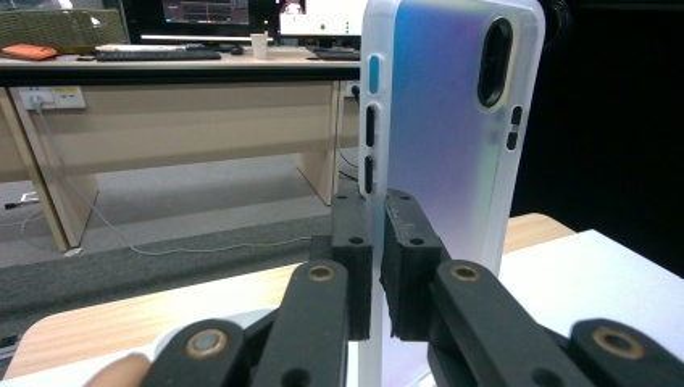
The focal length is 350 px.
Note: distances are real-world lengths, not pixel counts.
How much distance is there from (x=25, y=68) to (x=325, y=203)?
1365 millimetres

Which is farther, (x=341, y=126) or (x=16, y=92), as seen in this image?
(x=341, y=126)

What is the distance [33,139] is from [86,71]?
630 millimetres

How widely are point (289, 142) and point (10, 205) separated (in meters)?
1.416

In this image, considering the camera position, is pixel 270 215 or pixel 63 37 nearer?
pixel 63 37

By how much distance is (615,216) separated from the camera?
1.080 m

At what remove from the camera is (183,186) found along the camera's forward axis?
2.045 m

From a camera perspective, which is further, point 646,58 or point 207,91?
point 207,91

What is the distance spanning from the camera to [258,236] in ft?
5.431

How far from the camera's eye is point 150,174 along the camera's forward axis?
2.135 meters

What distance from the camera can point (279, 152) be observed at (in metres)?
1.702

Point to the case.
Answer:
(452,145)

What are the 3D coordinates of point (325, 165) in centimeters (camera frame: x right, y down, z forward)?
(-9.1, -15.6, 189.7)

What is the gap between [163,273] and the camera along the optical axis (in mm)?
1395

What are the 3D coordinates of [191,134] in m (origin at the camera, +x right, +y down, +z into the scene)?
(-0.639, -0.252, 1.480)

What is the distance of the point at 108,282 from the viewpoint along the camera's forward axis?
4.340 ft

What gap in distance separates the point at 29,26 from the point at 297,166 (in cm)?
145.3

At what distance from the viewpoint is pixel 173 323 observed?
40.4cm
